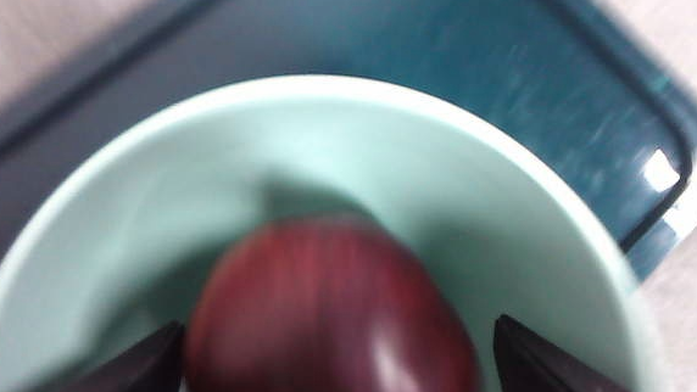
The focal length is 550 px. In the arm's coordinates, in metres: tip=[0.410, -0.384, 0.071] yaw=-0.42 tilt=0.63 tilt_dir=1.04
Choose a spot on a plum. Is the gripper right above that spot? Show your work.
Plum: at (333, 360)
Spot straight below the gripper: (346, 334)
Error right in the image ≈ -0.004 m
Error up in the image ≈ -0.005 m
Image right, in the arm's axes = (cos(yaw), sin(yaw)) = (cos(-0.42), sin(-0.42)) = (0.913, -0.408)
Image up, in the arm's axes = (-sin(yaw), cos(yaw)) = (0.408, 0.913)
Move = error right · image right + error up · image up = -0.004 · (0.913, -0.408) + (-0.005) · (0.408, 0.913) = (-0.006, -0.003) m
Goal = tip + move = (0.410, -0.384) + (-0.006, -0.003) = (0.404, -0.387) m
Distance to move = √((-0.006)² + (-0.003)²) = 0.007 m
Lined up (within 0.02 m)? 0.007 < 0.02, so yes
